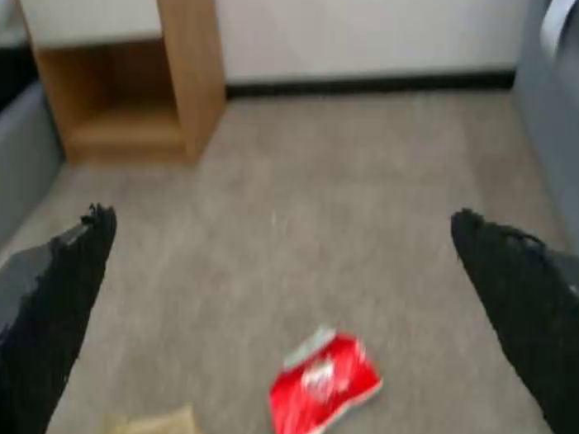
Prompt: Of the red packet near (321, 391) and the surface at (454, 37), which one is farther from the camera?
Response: surface at (454, 37)

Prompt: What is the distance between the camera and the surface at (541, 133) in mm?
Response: 891

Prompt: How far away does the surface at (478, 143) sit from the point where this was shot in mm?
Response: 1003

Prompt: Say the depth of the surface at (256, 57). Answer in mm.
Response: 1218

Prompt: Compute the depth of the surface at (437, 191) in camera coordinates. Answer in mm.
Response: 899

